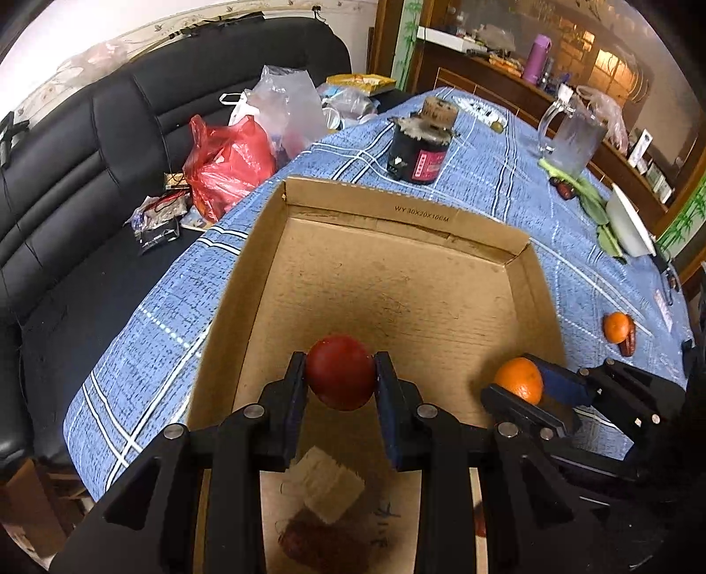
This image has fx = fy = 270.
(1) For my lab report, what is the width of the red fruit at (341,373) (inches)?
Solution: Close to 1.1 in.
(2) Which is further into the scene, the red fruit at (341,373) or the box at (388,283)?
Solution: Looks like the box.
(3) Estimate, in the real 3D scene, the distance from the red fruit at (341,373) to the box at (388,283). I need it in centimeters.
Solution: 9.4 cm
